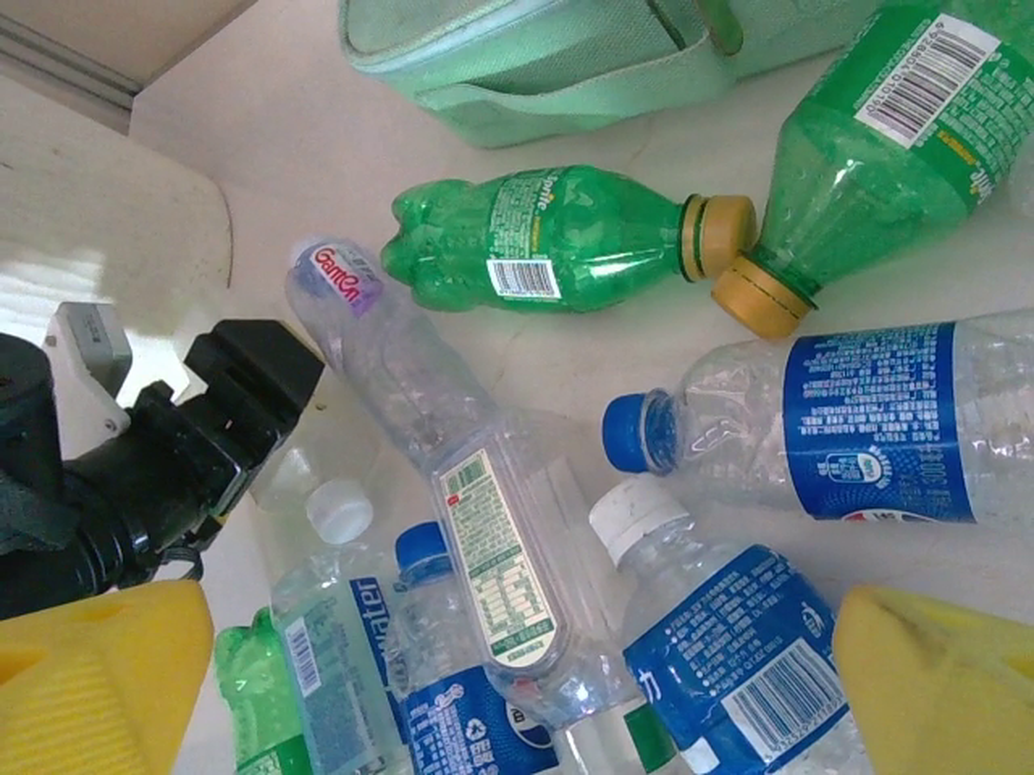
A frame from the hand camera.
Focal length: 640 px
If a detector's box for the yellow cap at (745, 291) landed squarely on the green bottle at (561, 238), is the box displaced to the right or left of where it belongs? left
From the camera's view, a person staring at the yellow cap at (745, 291) hears 'look at the green bottle at (561, 238)'. Which way do they turn, right or left? left
